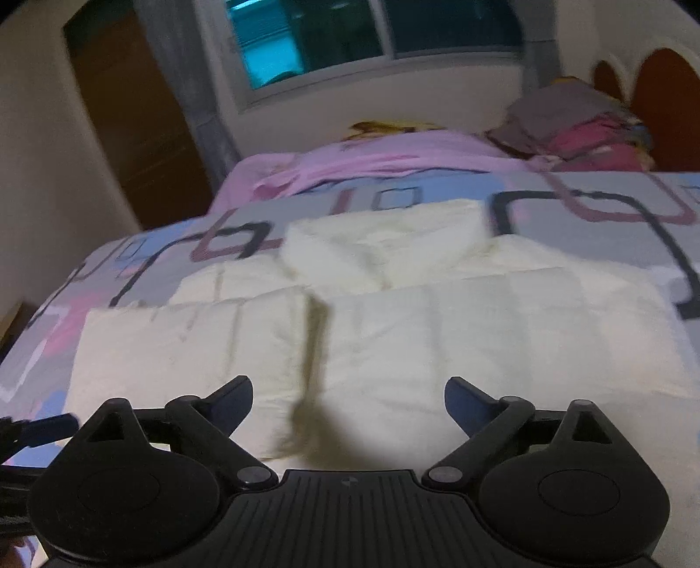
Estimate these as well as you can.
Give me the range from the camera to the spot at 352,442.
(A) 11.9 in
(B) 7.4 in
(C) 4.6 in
B
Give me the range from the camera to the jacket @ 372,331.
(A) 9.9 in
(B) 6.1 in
A
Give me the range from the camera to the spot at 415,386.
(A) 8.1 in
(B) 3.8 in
A
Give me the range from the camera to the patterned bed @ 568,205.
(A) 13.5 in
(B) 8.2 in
A
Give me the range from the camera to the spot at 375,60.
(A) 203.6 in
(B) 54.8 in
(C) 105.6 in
B
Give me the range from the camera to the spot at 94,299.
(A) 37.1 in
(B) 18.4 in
B
